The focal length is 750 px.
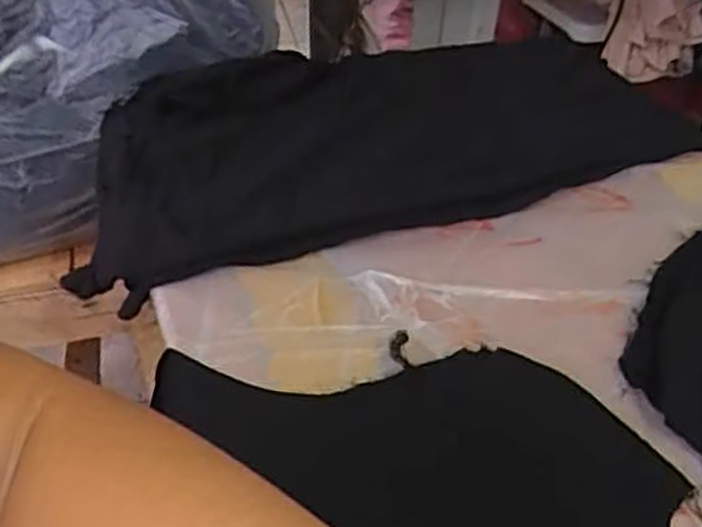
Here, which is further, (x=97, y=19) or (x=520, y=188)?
(x=97, y=19)

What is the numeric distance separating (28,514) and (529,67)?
631 mm

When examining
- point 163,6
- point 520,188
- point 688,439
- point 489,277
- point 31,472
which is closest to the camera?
point 31,472

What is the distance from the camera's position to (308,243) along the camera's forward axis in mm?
524

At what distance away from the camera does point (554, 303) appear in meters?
0.497

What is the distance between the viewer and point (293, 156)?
59.9 cm

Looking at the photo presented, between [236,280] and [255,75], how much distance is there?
0.892 ft

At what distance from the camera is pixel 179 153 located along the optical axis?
60.6 centimetres

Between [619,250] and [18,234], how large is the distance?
22.60 inches

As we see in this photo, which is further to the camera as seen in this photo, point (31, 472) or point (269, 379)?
point (269, 379)

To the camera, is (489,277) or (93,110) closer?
(489,277)

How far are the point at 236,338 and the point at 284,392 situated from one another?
49mm

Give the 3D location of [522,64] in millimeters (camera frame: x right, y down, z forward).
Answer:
(170, -196, 734)

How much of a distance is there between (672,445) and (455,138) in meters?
0.339

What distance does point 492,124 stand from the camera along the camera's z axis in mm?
662

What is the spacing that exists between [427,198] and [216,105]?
9.12 inches

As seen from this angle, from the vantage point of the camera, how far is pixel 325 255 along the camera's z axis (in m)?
0.519

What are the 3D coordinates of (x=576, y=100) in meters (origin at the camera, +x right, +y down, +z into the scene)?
(0.197, -0.142, 0.647)

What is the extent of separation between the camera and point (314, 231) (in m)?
0.525

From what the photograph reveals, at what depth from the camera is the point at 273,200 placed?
1.800 ft

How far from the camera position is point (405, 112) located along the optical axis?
2.257ft

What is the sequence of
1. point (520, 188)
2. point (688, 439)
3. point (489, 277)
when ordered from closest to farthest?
point (688, 439)
point (489, 277)
point (520, 188)

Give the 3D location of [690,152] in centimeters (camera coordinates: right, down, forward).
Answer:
(28.8, -9.5, 62.5)
